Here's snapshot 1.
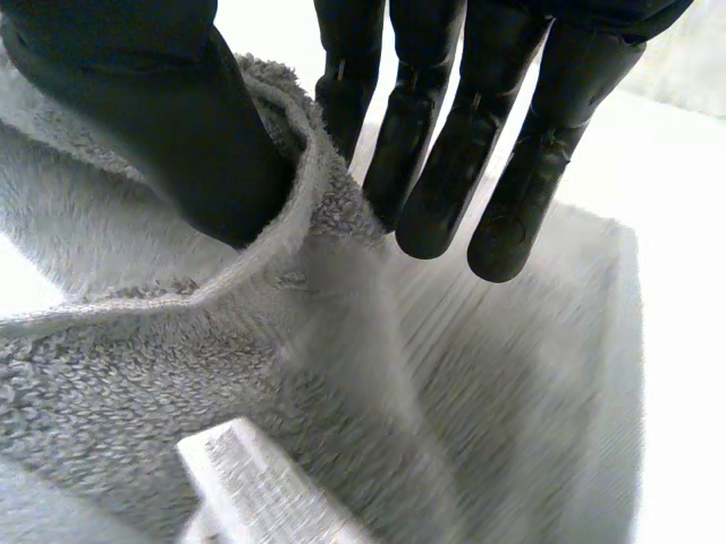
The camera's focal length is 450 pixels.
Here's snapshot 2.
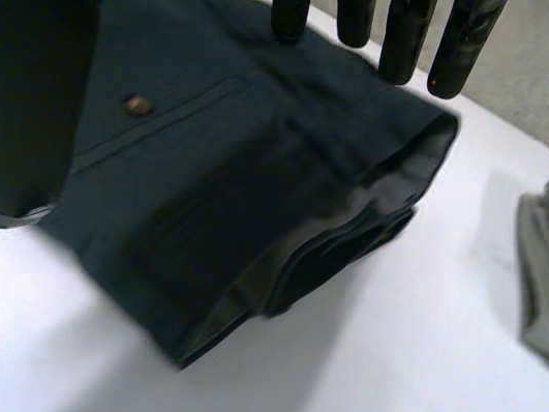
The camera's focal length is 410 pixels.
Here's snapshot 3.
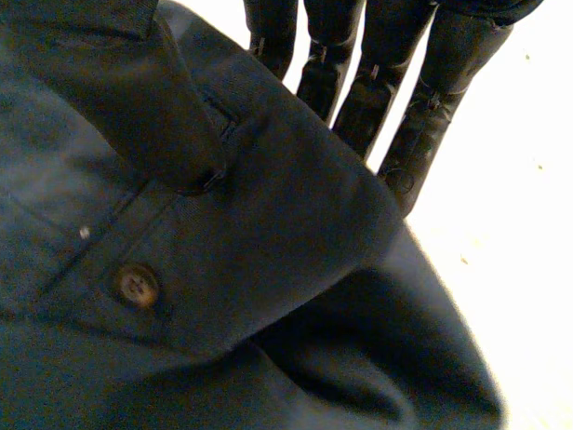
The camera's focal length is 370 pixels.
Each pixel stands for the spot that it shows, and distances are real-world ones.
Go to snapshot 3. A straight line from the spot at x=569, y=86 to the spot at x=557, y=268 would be 0.217 m long.
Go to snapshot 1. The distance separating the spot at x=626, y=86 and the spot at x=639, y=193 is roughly 0.314 m.
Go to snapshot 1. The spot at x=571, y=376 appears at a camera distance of 0.179 m.
